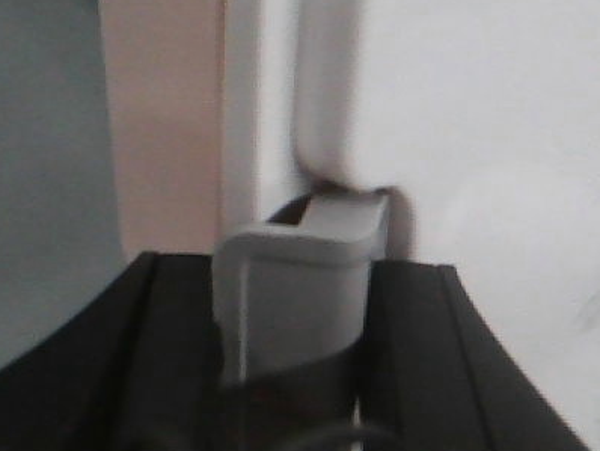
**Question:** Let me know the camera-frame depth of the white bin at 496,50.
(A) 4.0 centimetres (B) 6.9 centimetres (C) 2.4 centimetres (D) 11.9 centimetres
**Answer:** D

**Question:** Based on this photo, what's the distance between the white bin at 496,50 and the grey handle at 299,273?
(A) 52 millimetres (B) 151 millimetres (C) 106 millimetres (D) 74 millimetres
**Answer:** A

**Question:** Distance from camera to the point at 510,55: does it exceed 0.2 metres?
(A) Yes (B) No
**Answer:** B

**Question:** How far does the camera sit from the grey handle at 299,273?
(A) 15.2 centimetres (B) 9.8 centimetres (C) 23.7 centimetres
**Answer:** B

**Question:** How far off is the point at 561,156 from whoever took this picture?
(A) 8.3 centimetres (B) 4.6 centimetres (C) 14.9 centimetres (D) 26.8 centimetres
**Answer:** C

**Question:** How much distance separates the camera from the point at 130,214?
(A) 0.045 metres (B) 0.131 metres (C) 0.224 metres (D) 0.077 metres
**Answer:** B

